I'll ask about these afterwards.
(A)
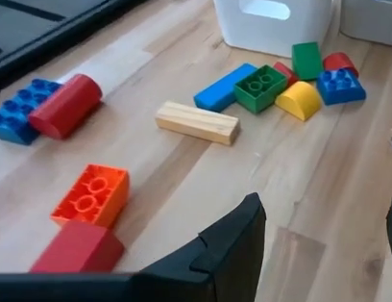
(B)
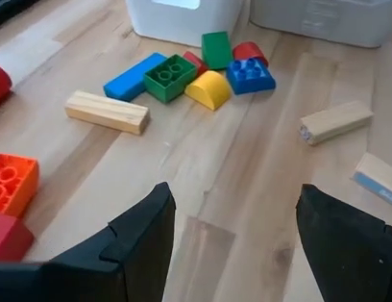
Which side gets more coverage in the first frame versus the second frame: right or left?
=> Left.
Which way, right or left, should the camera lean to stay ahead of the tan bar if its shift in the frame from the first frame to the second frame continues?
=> Left.
